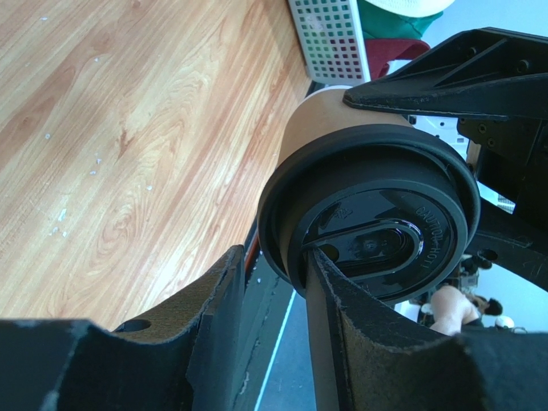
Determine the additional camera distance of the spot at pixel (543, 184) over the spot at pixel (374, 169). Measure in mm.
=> around 55 mm
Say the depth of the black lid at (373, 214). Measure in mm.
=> around 138 mm
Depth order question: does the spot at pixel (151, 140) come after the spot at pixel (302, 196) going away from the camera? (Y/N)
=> Y
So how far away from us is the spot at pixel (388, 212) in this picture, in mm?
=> around 138 mm
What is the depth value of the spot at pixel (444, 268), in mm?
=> around 150 mm
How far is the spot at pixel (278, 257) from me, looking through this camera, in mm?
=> around 153 mm
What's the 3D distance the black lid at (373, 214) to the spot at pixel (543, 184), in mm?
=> around 111 mm
